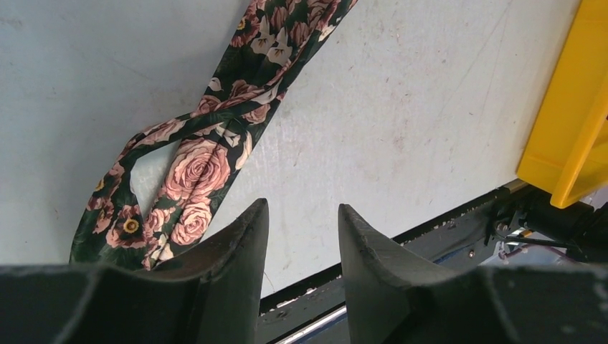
Prompt: What's the left-right separation from the fingertips to the fabric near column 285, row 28?
Response: 0.8 cm left

Prompt: Relative to my fingertips, how far to the side is the yellow tray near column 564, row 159?
a: 29.5 cm right
b: 29.5 cm left
Response: a

Prompt: How far forward, along the gripper's axis, is the fabric from the tips of the jaws?
a: 8.0 cm
b: 11.5 cm
c: 5.5 cm
Response: a

Prompt: The yellow tray: how far in front of the fingers, along the direction the hand points?
a: 14.8 cm
b: 22.8 cm
Response: a

